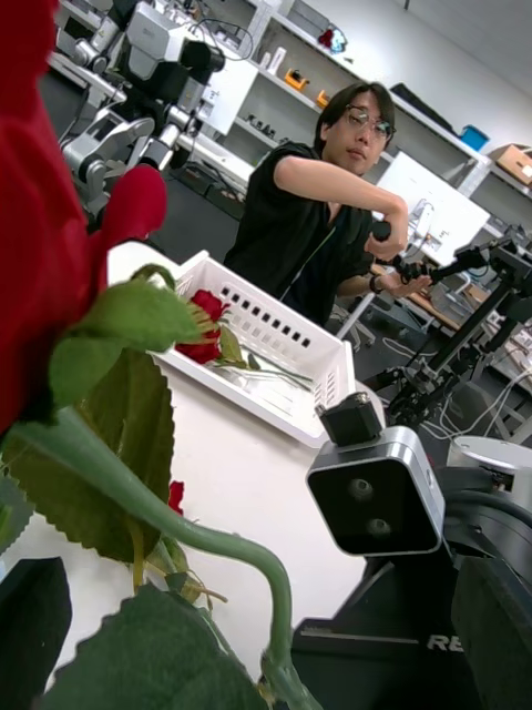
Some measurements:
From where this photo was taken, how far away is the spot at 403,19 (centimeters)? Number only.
412.7
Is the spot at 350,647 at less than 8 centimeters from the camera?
no
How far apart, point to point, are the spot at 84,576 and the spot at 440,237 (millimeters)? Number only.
3034
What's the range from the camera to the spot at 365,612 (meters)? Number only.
0.171
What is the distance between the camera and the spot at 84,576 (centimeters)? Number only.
39.4
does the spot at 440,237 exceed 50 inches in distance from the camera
yes
